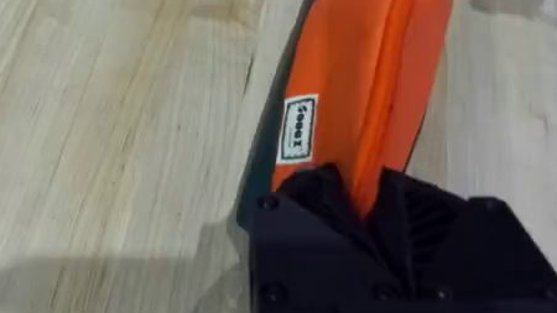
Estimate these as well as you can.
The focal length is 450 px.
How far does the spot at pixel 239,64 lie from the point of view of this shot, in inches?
11.2 in
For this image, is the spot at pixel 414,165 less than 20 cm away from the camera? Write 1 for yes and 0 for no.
0
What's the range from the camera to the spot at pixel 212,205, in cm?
25.1 cm
